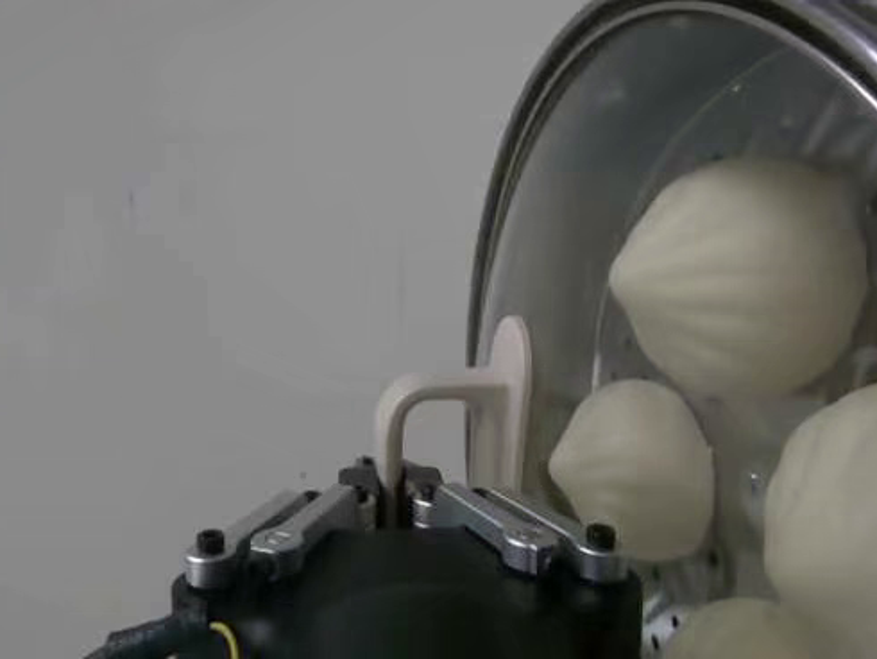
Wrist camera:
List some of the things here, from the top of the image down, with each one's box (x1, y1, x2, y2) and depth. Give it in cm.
white steamed bun: [609, 159, 866, 396], 16.5 cm
white steamed bun: [549, 380, 714, 561], 23.4 cm

